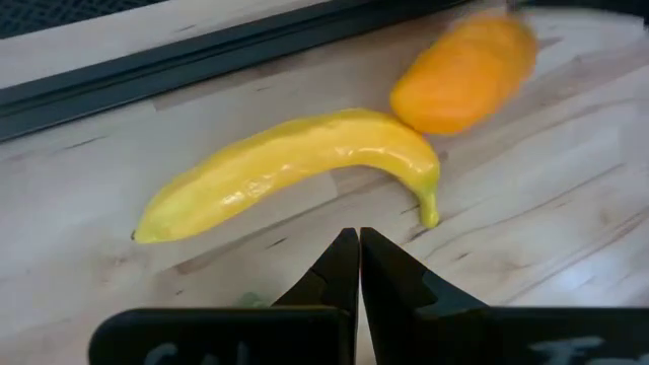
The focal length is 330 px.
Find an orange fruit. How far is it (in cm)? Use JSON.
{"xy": [467, 74], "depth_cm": 19.4}
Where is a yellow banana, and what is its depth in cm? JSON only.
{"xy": [311, 145], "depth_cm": 18.1}
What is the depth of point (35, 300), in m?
0.180
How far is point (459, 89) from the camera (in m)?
0.195
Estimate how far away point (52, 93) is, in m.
0.159
